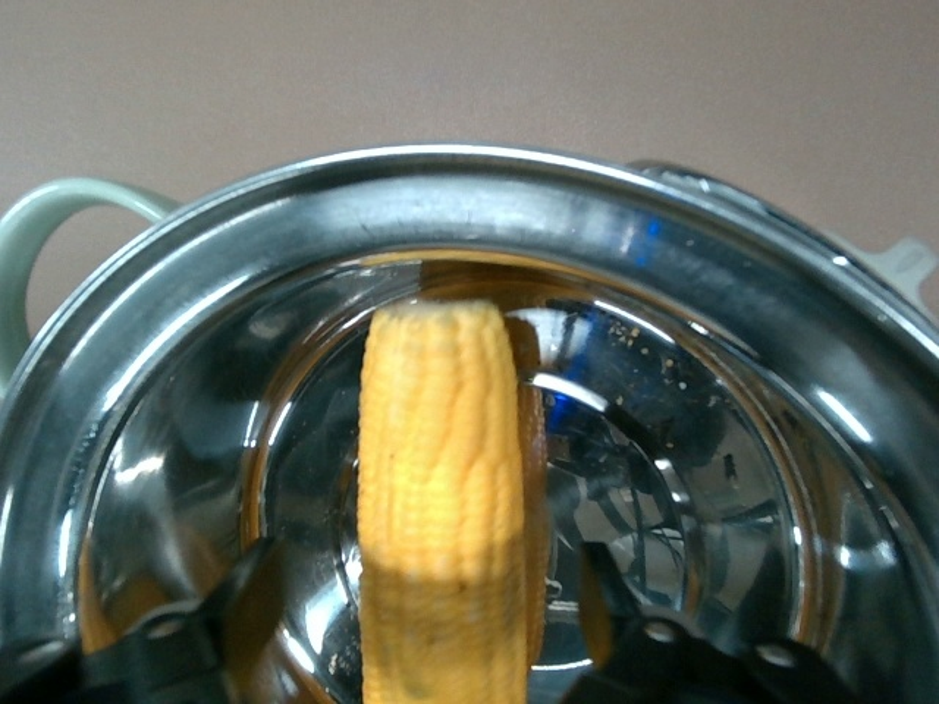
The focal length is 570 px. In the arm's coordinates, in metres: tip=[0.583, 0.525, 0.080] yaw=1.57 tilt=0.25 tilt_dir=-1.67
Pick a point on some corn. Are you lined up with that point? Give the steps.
Corn: pixel (440, 654)
Spot straight below the gripper: (435, 560)
Offset right in the picture ≈ 0.010 m
Offset up in the picture ≈ -0.010 m
Picture right, in the arm's axes = (cos(yaw), sin(yaw)) = (cos(1.57), sin(1.57)) = (0.001, 1.000)
Picture up, in the arm's axes = (-sin(yaw), cos(yaw)) = (-1.000, 0.001)
Move = offset right × picture right + offset up × picture up = 0.010 × (0.001, 1.000) + (-0.010) × (-1.000, 0.001) = (0.010, 0.010) m
Goal = tip + move = (0.583, 0.525) + (0.010, 0.010) = (0.593, 0.535) m
Distance to move = √(0.010² + 0.010²) = 0.014 m
Lined up (within 0.02 m)? 0.014 < 0.02, so yes
